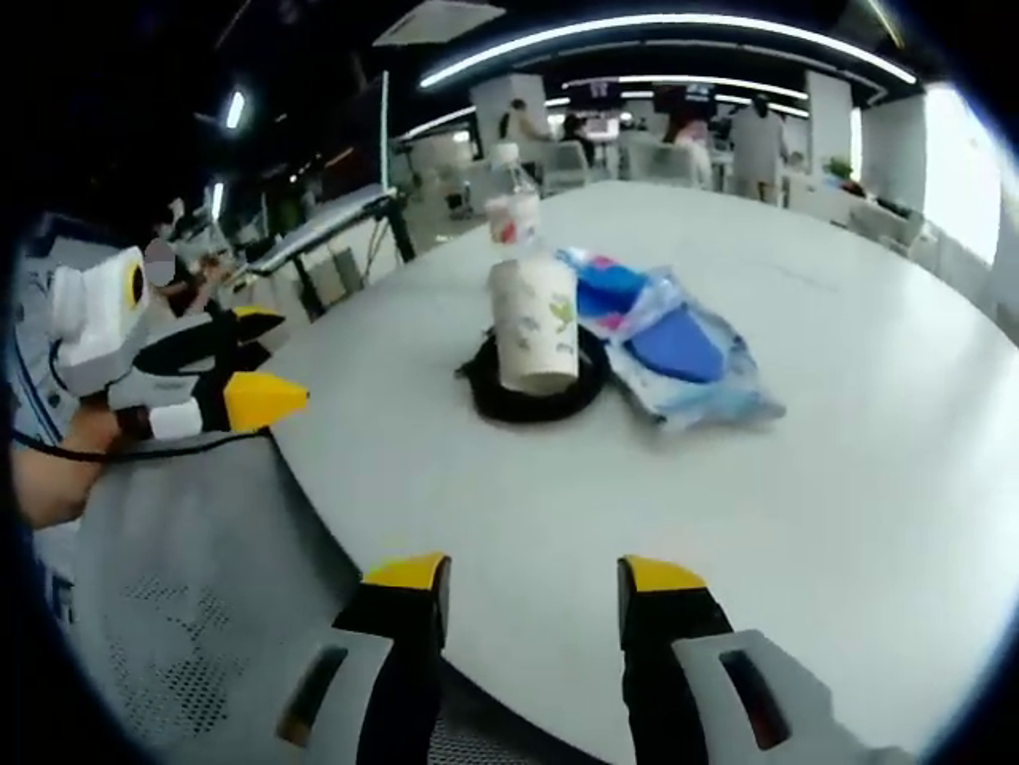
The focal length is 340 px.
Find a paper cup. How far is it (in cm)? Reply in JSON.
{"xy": [532, 287], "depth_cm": 21.3}
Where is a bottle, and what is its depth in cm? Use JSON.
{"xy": [515, 206], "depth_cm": 31.0}
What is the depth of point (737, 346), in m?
0.25
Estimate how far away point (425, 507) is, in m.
0.20
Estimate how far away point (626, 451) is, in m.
0.21
